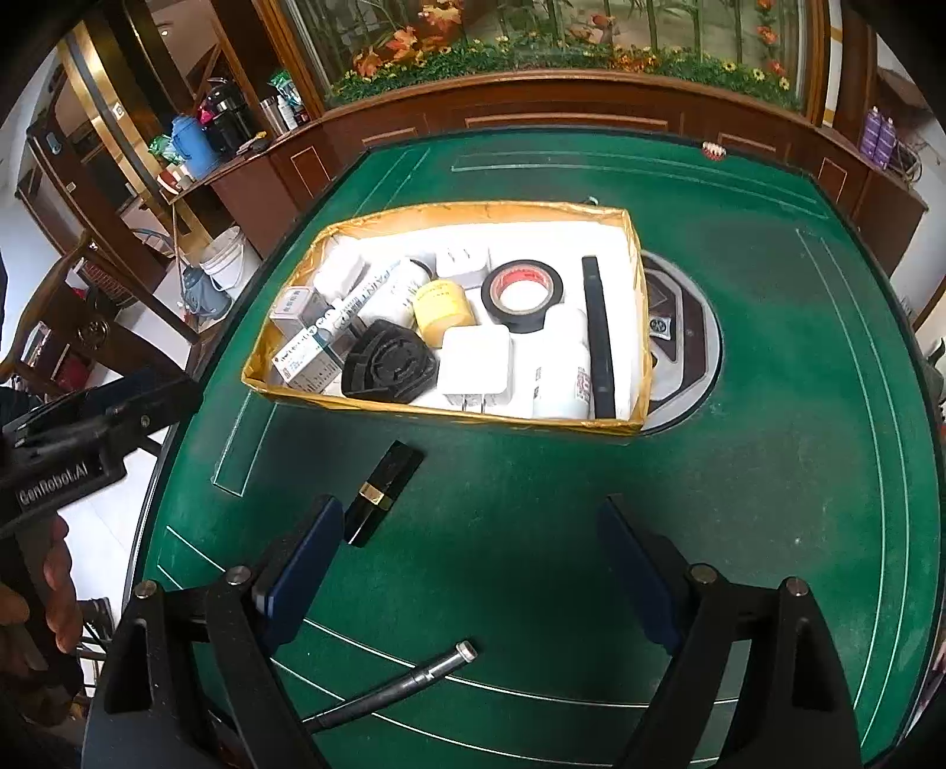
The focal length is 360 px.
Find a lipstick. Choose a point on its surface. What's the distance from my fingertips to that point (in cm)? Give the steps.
Where the fingertips would meet: at (473, 497), depth ≈ 12.9 cm
Lipstick: at (385, 490), depth ≈ 21.4 cm
Forward = object depth - fingertip depth = 21.4 - 12.9 = 8.5 cm
Right of the fingertips ≈ -5.4 cm
Down from the fingertips ≈ 2.1 cm
Total distance = sqrt(forward^2 + right^2 + down^2) = sqrt(8.5^2 + (-5.4)^2 + 2.1^2) = 10.3 cm
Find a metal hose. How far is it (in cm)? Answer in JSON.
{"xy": [408, 679], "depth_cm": 15.7}
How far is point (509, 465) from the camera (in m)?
0.223
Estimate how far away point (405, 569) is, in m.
0.204
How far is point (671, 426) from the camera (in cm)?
21.1
